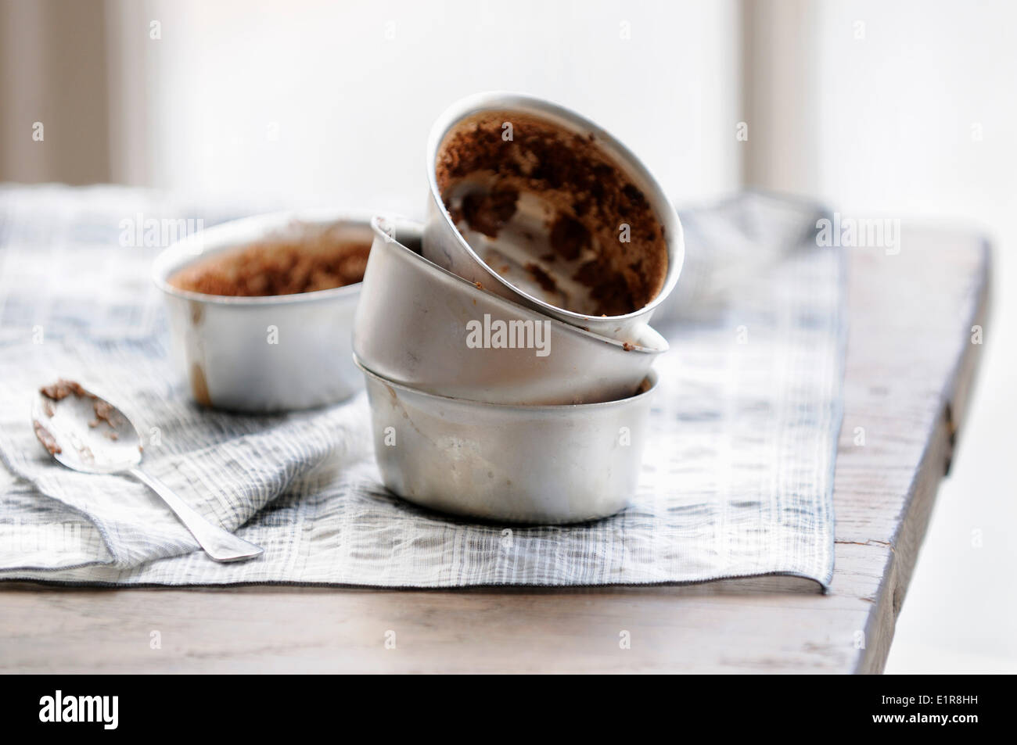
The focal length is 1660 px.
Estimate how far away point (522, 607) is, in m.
0.404
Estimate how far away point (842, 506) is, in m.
0.448
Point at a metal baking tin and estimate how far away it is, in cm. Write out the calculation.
Location: (478, 336)
Endpoints: (362, 297), (637, 385)
Apparent size = sqrt((637 - 362)**2 + (385 - 297)**2) = 289 px
Actual size ~ 7.4 cm
Distance = focal length * actual size / apparent size = 1660 * 7.4 / 289 = 42.5 cm
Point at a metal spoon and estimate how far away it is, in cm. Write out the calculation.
Location: (117, 453)
Endpoints: (37, 395), (251, 557)
Apparent size = sqrt((251 - 37)**2 + (557 - 395)**2) = 268 px
Actual size ~ 7.7 cm
Distance = focal length * actual size / apparent size = 1660 * 7.7 / 268 = 47.7 cm
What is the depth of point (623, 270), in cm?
47.6
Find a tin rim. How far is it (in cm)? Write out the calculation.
Location: (515, 406)
Endpoints: (353, 361), (649, 395)
Apparent size = sqrt((649 - 353)**2 + (395 - 361)**2) = 298 px
Actual size ~ 7.9 cm
Distance = focal length * actual size / apparent size = 1660 * 7.9 / 298 = 44.0 cm
